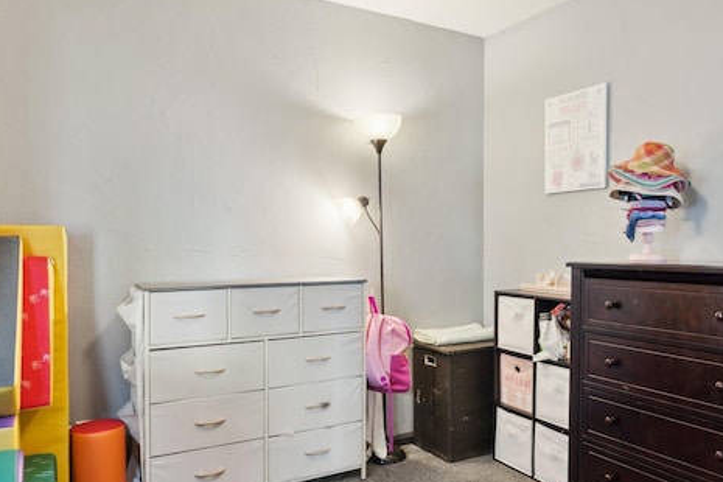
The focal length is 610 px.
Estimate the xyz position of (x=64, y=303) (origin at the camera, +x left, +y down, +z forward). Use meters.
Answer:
(1.13, 0.24, 2.44)

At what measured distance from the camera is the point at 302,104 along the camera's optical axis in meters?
3.20

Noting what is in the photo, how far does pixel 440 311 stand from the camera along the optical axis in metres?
3.61

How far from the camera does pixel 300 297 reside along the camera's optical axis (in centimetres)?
275

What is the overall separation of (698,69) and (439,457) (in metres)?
2.23

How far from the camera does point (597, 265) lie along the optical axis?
7.52ft

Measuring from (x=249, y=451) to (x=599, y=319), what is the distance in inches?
60.8

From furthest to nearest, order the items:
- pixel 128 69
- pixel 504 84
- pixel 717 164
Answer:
pixel 504 84 > pixel 128 69 > pixel 717 164

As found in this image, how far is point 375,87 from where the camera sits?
3.40 meters

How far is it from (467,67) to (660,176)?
1.63 m

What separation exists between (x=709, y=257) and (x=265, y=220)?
2034 millimetres

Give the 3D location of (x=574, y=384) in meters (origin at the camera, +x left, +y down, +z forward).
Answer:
(-0.86, 0.58, 2.42)

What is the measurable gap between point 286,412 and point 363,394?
384 mm

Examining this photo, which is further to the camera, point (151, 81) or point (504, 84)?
point (504, 84)

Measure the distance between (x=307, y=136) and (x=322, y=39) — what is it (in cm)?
53

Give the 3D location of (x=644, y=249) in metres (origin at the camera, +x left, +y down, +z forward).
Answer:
(-1.16, 0.04, 2.44)

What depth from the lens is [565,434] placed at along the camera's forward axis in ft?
8.86

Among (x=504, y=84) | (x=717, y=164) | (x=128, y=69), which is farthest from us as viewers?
(x=504, y=84)

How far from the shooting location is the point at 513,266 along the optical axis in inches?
137

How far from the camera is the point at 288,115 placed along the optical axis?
3165 mm

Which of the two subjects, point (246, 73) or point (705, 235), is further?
point (246, 73)

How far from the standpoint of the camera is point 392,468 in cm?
306
